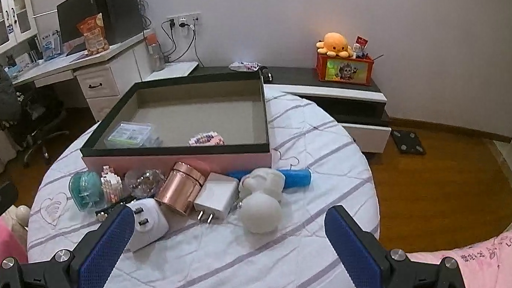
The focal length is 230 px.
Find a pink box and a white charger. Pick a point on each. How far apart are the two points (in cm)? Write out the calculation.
Pink box: at (177, 161), depth: about 29.0 cm
White charger: at (216, 196), depth: about 26.0 cm
Difference across the image: about 6.4 cm
Depth difference = 29.0 - 26.0 = 3.0 cm
Distance = sqrt(difference across the image^2 + depth difference^2) = sqrt(6.4^2 + 3.0^2) = 7.1 cm
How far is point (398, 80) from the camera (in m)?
1.246
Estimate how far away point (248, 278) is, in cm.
19.4
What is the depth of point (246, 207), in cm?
22.7
